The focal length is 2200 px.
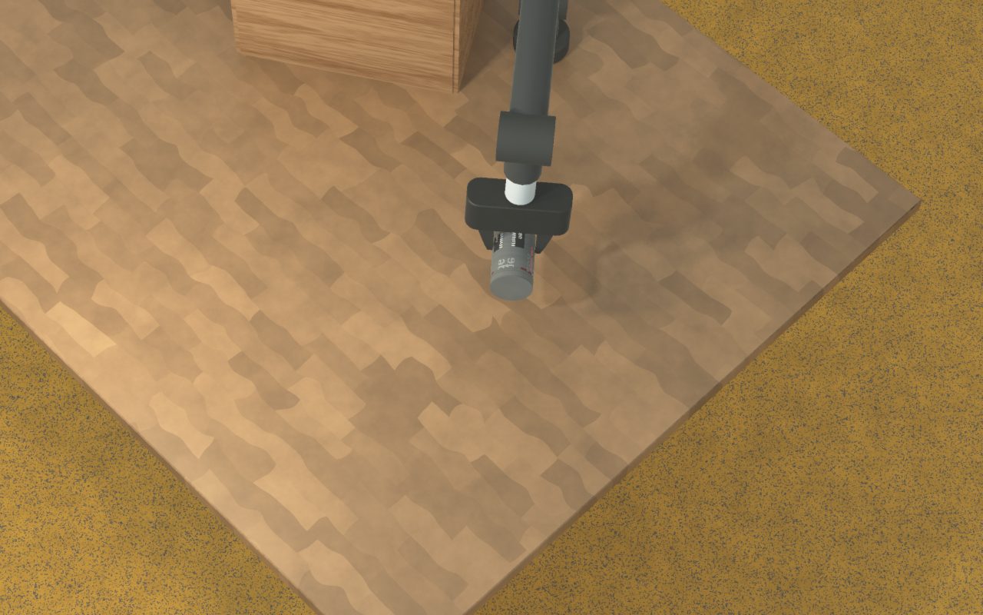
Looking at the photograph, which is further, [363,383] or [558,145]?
[558,145]

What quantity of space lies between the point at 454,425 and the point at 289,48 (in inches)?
28.35

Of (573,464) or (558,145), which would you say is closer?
(573,464)

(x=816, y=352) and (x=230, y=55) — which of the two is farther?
(x=816, y=352)

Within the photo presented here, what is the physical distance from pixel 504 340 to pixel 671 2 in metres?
1.69

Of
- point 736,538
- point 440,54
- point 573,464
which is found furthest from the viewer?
point 736,538

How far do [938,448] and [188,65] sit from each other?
164.3 cm

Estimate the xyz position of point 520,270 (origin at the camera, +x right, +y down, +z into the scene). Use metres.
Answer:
(0.042, -0.054, 3.196)

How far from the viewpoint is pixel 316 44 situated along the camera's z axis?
3518 mm

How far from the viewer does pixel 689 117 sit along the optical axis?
3.54 metres

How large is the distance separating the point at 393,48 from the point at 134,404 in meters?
0.71

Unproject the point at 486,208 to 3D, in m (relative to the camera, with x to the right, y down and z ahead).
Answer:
(-0.007, -0.140, 3.125)

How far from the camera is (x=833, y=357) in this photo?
170.59 inches

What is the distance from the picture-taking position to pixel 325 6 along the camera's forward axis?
11.262 feet

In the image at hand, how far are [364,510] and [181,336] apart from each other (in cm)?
40.3

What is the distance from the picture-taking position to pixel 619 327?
10.915 feet

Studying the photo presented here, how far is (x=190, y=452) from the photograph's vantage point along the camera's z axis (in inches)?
125.77

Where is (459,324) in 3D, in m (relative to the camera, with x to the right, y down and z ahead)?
(-0.048, 0.025, 3.322)

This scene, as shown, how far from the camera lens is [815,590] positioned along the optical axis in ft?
13.34

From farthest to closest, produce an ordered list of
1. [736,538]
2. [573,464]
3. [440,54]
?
[736,538], [440,54], [573,464]

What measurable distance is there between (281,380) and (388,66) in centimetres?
57.8

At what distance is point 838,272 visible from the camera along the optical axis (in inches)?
133.45

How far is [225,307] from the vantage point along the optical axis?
10.915ft
